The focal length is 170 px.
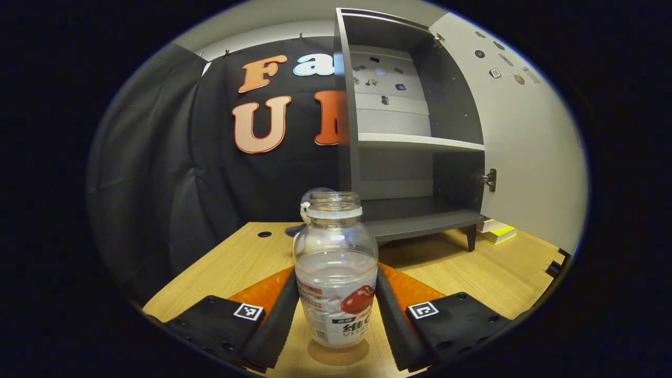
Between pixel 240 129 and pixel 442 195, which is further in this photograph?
pixel 240 129

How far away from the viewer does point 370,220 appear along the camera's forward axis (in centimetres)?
37.4

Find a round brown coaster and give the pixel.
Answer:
(338,352)

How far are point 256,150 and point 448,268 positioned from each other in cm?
87.5

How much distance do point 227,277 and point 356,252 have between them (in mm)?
411

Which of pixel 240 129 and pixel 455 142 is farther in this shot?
pixel 240 129

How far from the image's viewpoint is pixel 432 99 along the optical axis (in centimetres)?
47.7

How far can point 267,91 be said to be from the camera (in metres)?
0.66

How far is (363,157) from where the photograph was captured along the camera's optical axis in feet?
1.76

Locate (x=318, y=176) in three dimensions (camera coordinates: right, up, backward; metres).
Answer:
(-0.071, 0.074, -0.716)

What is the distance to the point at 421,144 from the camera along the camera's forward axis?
29.1 centimetres

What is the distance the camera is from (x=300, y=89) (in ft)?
2.17

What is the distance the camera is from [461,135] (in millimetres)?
381

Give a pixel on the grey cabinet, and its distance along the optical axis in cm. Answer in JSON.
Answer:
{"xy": [410, 142], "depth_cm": 27.7}

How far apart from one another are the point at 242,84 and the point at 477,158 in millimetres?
1109

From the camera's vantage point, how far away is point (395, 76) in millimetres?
511

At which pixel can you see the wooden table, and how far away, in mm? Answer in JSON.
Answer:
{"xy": [247, 263], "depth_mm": 390}

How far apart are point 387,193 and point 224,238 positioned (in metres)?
0.86

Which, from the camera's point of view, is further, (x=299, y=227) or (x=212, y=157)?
(x=212, y=157)

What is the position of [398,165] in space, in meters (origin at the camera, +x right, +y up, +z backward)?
(0.218, 0.100, -0.544)
